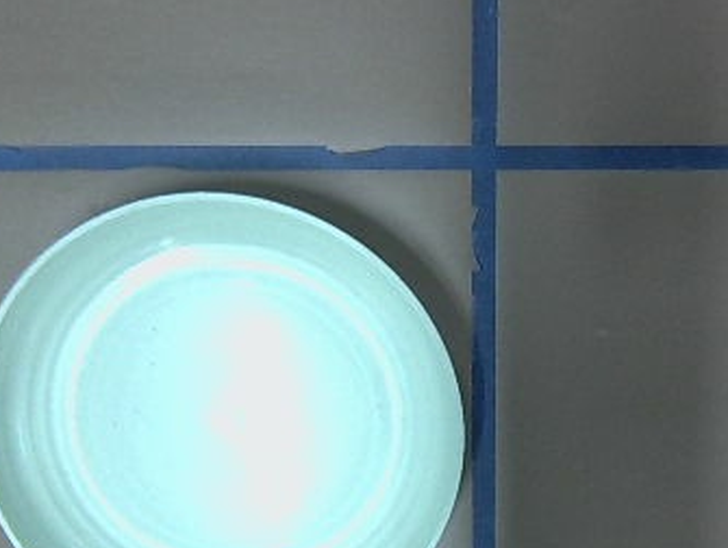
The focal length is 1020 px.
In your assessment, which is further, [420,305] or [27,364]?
[27,364]

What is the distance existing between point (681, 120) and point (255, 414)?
8.36 inches

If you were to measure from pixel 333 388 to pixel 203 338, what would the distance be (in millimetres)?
57

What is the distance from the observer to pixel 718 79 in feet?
1.30

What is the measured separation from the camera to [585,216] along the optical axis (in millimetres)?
410

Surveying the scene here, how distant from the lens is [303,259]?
416 mm

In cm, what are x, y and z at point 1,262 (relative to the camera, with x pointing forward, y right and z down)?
(44.2, -14.7, -0.4)

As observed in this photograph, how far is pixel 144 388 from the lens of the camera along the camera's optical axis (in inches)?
17.19

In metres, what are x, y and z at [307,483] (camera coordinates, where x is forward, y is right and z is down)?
(0.436, -0.024, 0.090)

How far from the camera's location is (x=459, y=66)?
1.335ft

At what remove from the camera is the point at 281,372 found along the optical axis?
0.43 metres

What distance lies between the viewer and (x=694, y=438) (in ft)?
1.38

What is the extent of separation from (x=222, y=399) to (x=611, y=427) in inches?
6.48

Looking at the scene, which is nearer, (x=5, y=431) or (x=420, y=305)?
(x=420, y=305)

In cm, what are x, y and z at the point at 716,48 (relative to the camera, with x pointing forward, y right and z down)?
(39.4, 13.8, -8.9)

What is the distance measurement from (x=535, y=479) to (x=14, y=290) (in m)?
0.23

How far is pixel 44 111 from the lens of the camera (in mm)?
430

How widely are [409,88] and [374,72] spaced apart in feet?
0.05

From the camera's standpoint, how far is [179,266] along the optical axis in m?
0.42

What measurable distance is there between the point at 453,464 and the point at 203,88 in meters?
0.18
